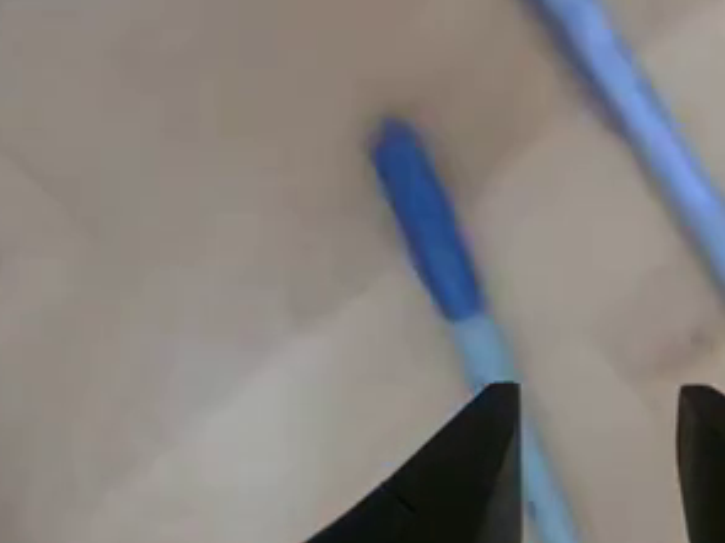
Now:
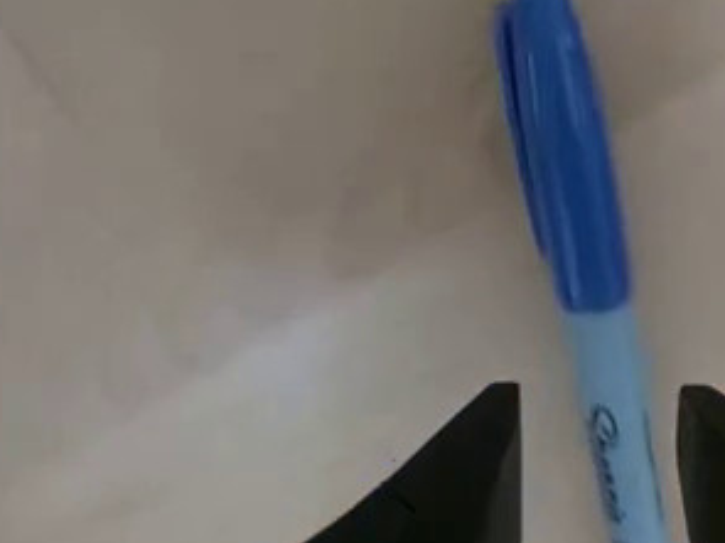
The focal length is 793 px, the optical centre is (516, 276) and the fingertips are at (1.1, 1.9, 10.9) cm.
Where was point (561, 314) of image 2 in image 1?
[445, 324]
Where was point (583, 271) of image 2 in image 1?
[454, 295]
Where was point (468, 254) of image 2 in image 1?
[380, 299]
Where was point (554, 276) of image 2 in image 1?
[435, 300]
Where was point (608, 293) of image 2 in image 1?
[472, 306]
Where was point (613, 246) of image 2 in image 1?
[467, 279]
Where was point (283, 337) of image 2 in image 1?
[267, 371]
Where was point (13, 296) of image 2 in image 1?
[82, 372]
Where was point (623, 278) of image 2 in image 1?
[481, 296]
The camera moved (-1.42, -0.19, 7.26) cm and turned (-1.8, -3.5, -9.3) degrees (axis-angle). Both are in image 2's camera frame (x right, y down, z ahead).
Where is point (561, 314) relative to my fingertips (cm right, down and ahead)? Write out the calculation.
Same point in image 1: (445, 324)
Lens distortion: small
Corrected for the turn = (445, 324) rotated by (1.8, 3.5, 9.3) degrees = (489, 291)
Disparity in x = 489 - 561 = -72 px
Pixels from centre = 489 - 516 = -27 px
Depth = (focal length · move right - pixels from centre · move ahead) / disparity = (793 · (-1.42) - (-27) · 7.26) / (-72) = (-1126.06 - (-196.02)) / (-72) = -930.04 / (-72) = 12.9 cm
Right of the camera = (x - centre x) · depth / focal length = (561 - 516) · 12.9 / 793 = 0.7 cm
Down from the camera = (y - centre y) · depth / focal length = (314 - 276) · 12.9 / 793 = 0.6 cm
From the fingertips = (right, down, depth) - fingertips = (0.7, 0.6, 12.9) - (1.1, 1.9, 10.9) = (-0.4, -1.3, 2.0) cm
Between the fingers? no
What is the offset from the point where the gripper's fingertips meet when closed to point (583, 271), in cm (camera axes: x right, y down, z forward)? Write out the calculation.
Same point in image 1: (454, 295)
Lens distortion: small
Corrected for the turn = (454, 295) rotated by (1.8, 3.5, 9.3) degrees = (502, 264)
Disparity in x = 502 - 583 = -81 px
Pixels from centre = 502 - 516 = -14 px
Depth = (focal length · move right - pixels from centre · move ahead) / disparity = (793 · (-1.42) - (-14) · 7.26) / (-81) = (-1126.06 - (-101.64)) / (-81) = -1024.42 / (-81) = 12.6 cm
Right of the camera = (x - centre x) · depth / focal length = (583 - 516) · 12.6 / 793 = 1.1 cm
Down from the camera = (y - centre y) · depth / focal length = (271 - 276) · 12.6 / 793 = -0.1 cm
From the fingertips = (right, down, depth) - fingertips = (1.1, -0.1, 12.6) - (1.1, 1.9, 10.9) = (0.0, -2.0, 1.7) cm
Between the fingers? no
